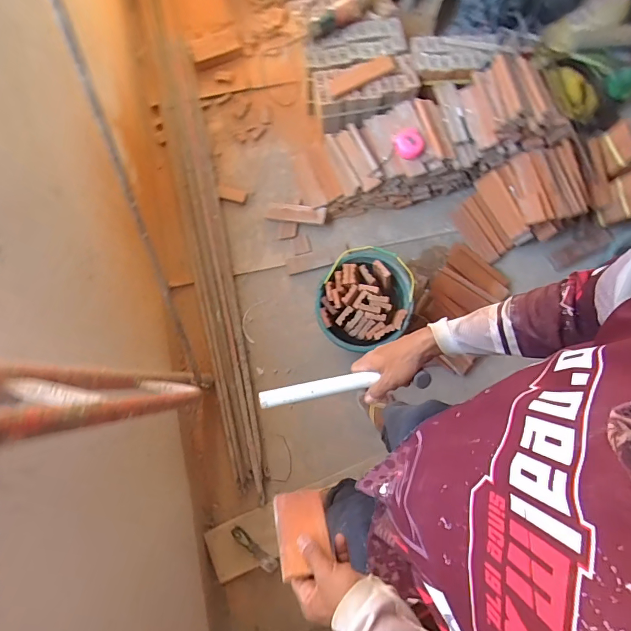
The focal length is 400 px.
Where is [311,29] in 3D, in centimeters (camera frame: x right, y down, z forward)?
(-1.4, -93.9, 131.9)

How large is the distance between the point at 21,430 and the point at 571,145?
1.61 metres

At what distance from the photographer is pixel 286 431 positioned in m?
1.36

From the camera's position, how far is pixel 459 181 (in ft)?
4.67

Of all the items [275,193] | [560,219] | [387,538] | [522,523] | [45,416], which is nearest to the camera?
[522,523]

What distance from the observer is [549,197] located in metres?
1.31

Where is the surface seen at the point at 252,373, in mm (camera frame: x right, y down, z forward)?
(-217, 200, 1388)

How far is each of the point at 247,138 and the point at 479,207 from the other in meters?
0.90

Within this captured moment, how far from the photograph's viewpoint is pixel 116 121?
1.43m

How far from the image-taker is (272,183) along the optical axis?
151.1cm

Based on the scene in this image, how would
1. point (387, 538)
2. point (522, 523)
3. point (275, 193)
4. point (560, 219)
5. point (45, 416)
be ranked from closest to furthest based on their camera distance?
point (522, 523) → point (45, 416) → point (387, 538) → point (560, 219) → point (275, 193)

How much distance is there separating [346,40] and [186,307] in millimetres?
1050

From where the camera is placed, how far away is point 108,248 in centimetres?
99.6

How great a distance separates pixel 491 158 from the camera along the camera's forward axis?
1335mm

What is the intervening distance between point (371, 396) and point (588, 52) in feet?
5.34

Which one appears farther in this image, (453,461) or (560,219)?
(560,219)

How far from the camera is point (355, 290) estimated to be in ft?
4.01

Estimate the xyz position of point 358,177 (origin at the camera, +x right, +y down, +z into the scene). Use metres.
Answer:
(0.140, -0.456, 1.324)

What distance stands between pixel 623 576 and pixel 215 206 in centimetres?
149.9

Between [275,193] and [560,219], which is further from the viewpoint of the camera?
[275,193]

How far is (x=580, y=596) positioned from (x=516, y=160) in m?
1.40

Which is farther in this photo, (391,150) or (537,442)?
(391,150)

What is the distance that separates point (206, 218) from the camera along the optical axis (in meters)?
1.48
